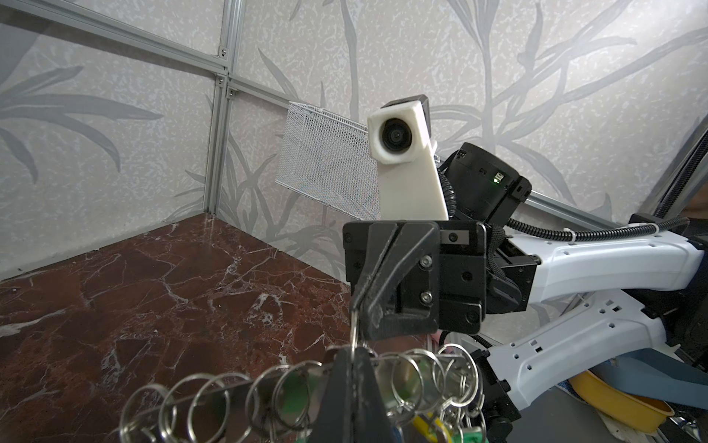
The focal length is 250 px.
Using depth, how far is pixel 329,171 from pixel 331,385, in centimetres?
Just about 62.3 cm.
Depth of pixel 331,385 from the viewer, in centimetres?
That's 7.4 cm.
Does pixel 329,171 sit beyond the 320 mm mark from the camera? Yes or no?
Yes.
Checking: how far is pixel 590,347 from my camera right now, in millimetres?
Pixel 590,347 sits about 317 mm away.
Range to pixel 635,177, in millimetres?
About 510 mm.
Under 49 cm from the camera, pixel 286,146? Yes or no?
No.
